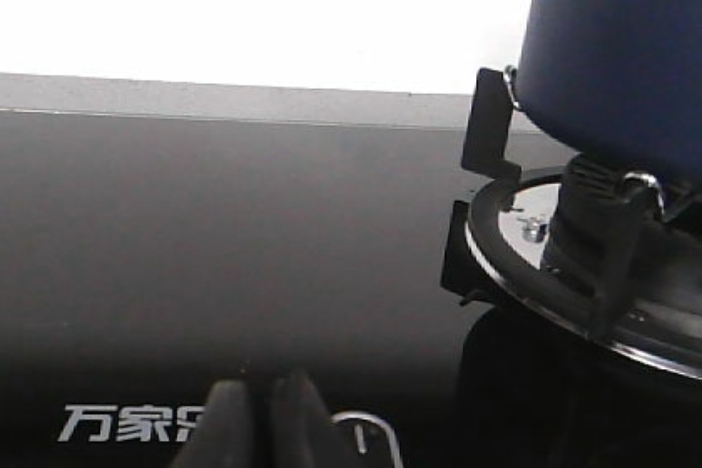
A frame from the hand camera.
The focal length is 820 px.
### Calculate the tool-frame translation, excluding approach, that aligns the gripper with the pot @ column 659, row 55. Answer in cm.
Right 12.3 cm, then up 2.6 cm.

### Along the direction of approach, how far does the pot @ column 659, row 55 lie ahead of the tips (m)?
0.155 m.

